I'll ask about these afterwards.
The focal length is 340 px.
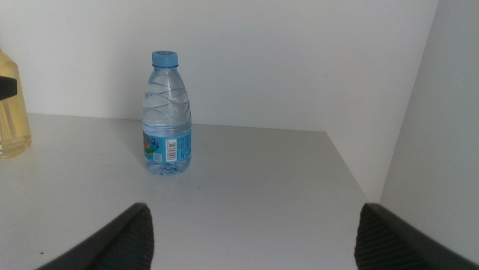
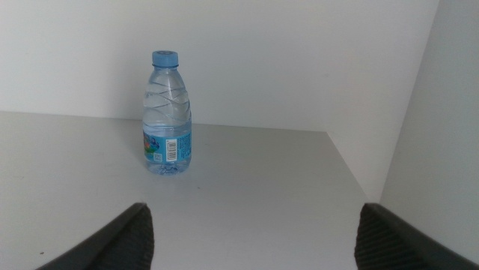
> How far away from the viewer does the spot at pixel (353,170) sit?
28.5 inches.
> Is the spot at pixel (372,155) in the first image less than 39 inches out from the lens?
Yes
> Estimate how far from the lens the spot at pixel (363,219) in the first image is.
Roughly 4.4 inches from the viewpoint.
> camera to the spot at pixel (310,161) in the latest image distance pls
Looks like 22.5 inches.
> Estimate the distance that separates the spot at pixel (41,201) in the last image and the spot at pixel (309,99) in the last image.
It comes to 18.5 inches.
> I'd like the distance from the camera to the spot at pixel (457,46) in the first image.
Somewhere near 20.6 inches.
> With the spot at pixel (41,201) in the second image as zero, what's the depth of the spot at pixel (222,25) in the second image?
By about 7.3 inches.
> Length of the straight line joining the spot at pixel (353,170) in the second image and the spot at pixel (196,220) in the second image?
They're about 17.1 inches apart.
